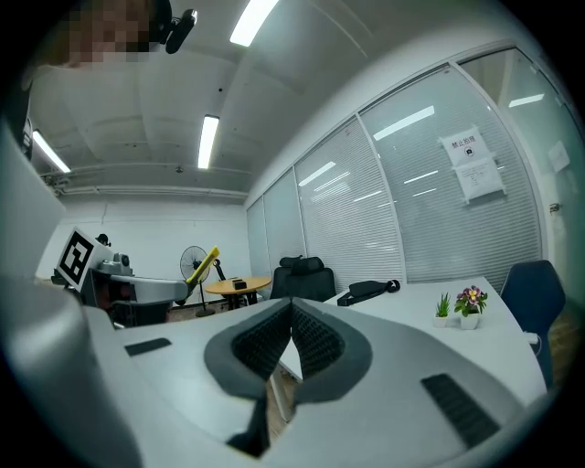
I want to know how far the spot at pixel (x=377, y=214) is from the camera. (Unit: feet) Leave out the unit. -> 3.4
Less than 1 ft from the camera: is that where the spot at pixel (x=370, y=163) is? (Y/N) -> N
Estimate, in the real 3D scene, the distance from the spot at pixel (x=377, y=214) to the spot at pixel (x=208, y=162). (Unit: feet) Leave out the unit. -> 8.6
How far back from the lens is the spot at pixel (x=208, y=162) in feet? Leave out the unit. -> 6.7
